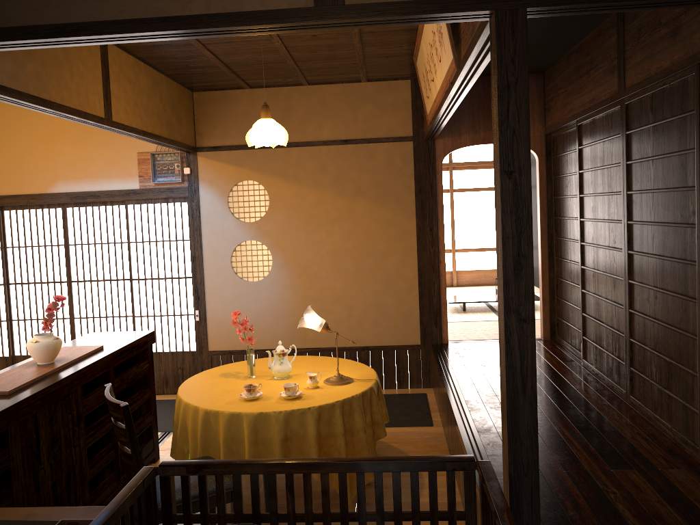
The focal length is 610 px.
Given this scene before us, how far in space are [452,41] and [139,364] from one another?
9.87ft

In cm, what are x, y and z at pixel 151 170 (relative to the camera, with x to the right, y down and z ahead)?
(-197, -74, 601)

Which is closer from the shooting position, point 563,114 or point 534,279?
point 563,114

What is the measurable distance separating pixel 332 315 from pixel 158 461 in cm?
218

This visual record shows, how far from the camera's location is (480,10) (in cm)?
201

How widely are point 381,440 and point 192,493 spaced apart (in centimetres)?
205

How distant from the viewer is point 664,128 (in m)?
3.39

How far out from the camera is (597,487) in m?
2.87

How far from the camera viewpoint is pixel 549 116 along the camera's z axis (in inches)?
222

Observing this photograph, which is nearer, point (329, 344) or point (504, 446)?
point (504, 446)

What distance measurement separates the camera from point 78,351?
12.5 feet

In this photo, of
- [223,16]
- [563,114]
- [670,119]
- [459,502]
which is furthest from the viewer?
[563,114]

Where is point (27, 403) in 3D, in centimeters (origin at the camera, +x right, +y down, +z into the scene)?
(-155, 76, 291)

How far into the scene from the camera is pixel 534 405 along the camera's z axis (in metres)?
2.08

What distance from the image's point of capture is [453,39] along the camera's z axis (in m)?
3.23

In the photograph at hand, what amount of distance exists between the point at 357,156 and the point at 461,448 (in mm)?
3191

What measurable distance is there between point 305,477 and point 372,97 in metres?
4.41

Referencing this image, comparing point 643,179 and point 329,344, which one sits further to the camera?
point 329,344

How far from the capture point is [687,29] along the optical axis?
3.06 metres

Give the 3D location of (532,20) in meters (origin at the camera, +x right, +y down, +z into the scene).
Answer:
(1.23, -1.52, 4.09)

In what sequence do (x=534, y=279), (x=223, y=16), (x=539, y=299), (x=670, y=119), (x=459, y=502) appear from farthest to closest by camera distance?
(x=534, y=279) → (x=539, y=299) → (x=459, y=502) → (x=670, y=119) → (x=223, y=16)

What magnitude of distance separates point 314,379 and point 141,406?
1.50 metres

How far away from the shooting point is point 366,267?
5.99 m
